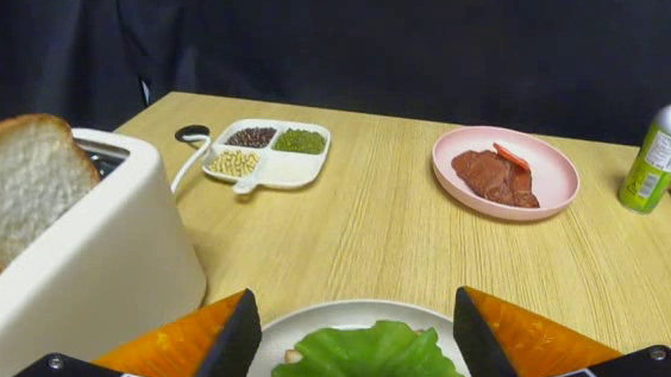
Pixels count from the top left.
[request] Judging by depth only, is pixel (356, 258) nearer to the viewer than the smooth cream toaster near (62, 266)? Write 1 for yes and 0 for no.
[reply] 0
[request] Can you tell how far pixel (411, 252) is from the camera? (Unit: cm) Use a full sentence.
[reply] The camera sees pixel (411, 252) at a depth of 39.3 centimetres.
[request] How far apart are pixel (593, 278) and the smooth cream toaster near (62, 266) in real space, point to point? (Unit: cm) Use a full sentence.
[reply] In the real scene, pixel (593, 278) and the smooth cream toaster near (62, 266) are separated by 44.6 centimetres, point to point.
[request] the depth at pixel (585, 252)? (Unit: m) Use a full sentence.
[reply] Pixel (585, 252) lies at roughly 0.374 metres from the camera.
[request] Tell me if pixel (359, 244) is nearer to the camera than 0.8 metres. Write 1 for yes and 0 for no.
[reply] 1
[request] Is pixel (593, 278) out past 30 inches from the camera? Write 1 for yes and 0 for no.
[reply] 0
